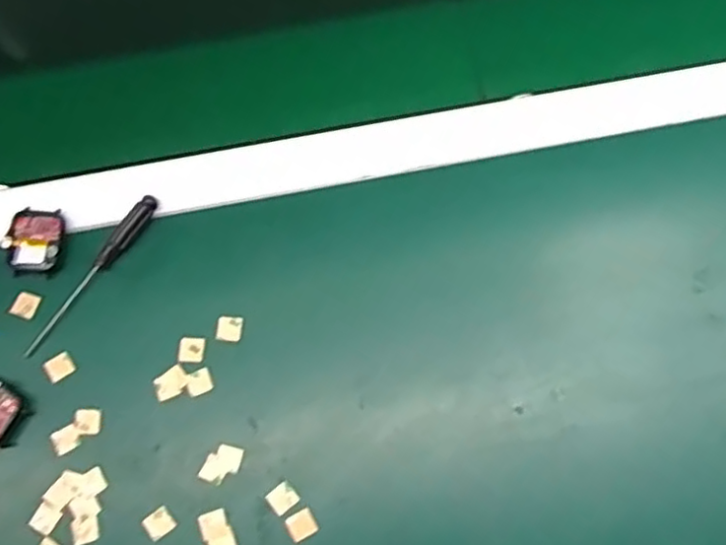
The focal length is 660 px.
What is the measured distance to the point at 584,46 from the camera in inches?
19.54

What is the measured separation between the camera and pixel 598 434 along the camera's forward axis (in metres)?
0.417

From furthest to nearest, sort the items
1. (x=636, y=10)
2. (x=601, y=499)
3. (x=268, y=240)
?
(x=636, y=10)
(x=268, y=240)
(x=601, y=499)

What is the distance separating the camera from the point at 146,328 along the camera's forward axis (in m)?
0.450

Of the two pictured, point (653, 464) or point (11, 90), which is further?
point (11, 90)

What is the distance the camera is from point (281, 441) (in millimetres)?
426

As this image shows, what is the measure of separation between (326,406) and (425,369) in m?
0.069

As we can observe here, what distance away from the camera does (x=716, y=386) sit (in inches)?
16.50

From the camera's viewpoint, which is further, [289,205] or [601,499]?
[289,205]

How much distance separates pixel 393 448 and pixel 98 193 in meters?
0.272

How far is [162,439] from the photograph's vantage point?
0.432 m

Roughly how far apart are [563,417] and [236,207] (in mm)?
264

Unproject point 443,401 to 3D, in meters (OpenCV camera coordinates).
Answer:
(0.053, 0.084, 0.430)

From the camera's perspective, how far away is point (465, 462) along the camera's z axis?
41.9cm

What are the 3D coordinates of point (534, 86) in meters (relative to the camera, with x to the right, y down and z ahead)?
(0.129, -0.140, 0.493)

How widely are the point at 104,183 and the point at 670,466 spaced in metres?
0.425

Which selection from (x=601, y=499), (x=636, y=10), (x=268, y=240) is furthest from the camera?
(x=636, y=10)

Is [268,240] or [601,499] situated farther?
[268,240]

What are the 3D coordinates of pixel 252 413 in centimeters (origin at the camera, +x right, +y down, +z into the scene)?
(-7.2, 9.2, 43.3)

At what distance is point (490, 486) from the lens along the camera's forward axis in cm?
41.5

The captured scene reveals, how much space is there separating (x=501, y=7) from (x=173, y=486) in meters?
0.409

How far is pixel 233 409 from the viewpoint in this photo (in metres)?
0.434

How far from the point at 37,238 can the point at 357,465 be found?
0.268 metres
